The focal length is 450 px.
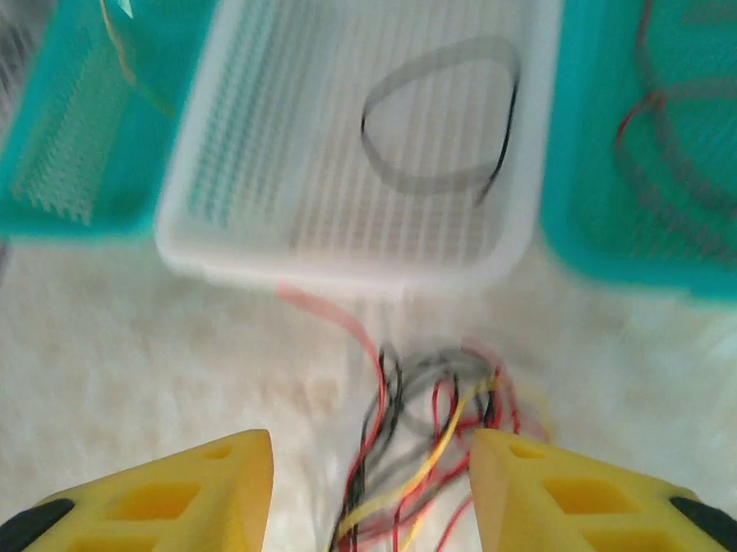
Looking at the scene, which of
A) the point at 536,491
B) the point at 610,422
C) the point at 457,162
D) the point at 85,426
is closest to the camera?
the point at 536,491

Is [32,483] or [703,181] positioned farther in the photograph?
[32,483]

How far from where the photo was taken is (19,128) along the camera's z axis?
18.52 inches

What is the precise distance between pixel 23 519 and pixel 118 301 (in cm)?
48.2

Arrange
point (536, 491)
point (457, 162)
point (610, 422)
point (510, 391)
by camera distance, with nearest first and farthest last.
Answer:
1. point (536, 491)
2. point (610, 422)
3. point (510, 391)
4. point (457, 162)

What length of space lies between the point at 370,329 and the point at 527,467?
28.3 cm

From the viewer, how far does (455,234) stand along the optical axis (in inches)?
13.37

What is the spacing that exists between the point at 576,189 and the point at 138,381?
0.42 meters

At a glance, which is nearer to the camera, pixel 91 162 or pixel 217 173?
pixel 217 173

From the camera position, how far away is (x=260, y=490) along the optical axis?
0.08m

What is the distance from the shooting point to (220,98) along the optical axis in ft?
1.20

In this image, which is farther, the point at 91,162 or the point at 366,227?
the point at 91,162

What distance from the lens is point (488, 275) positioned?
0.22 metres

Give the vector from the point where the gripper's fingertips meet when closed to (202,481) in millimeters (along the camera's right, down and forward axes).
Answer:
(-26, -4, -24)

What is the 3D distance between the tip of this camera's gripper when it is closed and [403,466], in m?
0.24

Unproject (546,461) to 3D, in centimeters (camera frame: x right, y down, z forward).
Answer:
(2.9, 3.0, 7.4)

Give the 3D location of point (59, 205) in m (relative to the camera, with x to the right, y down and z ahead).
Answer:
(-0.344, -0.084, 0.498)

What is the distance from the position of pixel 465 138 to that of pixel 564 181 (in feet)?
0.51

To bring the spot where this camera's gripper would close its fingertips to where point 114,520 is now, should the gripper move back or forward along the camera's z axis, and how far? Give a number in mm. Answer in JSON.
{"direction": "back", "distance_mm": 34}

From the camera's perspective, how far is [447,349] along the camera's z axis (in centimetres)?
32.6

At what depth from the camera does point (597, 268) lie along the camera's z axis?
20.1 centimetres

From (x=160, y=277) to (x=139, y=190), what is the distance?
0.12 metres

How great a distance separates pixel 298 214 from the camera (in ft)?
1.33

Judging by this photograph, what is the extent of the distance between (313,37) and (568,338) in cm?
36.0

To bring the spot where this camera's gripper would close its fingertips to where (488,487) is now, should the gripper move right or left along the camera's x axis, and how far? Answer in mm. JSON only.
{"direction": "right", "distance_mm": 21}

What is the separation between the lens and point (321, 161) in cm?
41.1

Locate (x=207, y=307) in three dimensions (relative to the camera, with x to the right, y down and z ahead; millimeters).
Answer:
(-153, 25, 430)
